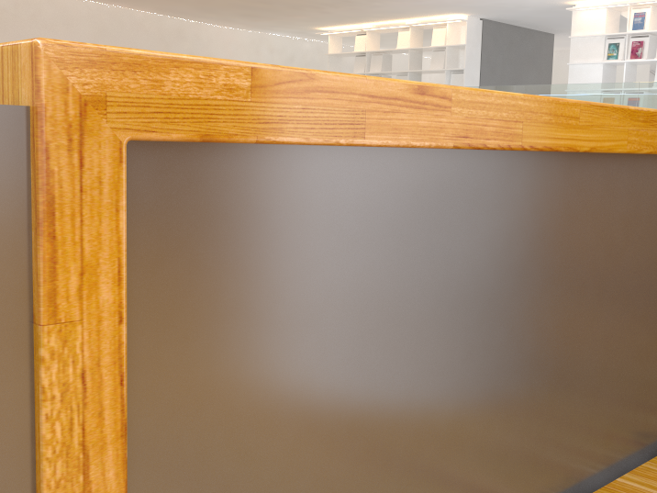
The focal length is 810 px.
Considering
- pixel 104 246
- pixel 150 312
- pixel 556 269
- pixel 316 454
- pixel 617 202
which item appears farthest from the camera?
pixel 617 202

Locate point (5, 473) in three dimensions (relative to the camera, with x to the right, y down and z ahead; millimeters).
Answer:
(-167, 117, 432)

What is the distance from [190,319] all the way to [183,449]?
0.08 meters

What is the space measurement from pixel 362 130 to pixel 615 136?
364 mm

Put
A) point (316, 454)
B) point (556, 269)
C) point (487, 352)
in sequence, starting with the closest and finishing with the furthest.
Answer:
1. point (316, 454)
2. point (487, 352)
3. point (556, 269)

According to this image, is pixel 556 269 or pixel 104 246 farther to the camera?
pixel 556 269

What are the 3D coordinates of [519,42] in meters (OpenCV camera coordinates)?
(2.87, -3.06, 12.04)

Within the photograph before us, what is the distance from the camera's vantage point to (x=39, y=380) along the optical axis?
0.43 m

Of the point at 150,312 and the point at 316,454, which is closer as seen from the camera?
the point at 150,312

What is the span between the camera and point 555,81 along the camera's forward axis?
14.8 metres

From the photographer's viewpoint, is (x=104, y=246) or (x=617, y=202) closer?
(x=104, y=246)

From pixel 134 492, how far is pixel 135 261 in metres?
0.14

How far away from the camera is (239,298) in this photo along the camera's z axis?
0.52m

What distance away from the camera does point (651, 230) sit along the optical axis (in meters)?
0.91

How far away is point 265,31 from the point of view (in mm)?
13827

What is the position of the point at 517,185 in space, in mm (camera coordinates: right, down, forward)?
(170, -54, 719)

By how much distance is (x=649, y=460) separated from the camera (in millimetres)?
975

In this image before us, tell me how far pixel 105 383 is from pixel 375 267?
0.74ft

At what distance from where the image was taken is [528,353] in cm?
76

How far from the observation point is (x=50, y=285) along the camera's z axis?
1.40ft

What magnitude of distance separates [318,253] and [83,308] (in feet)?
0.58

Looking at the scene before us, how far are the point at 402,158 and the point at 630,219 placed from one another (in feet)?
1.26

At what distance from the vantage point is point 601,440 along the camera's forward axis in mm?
884
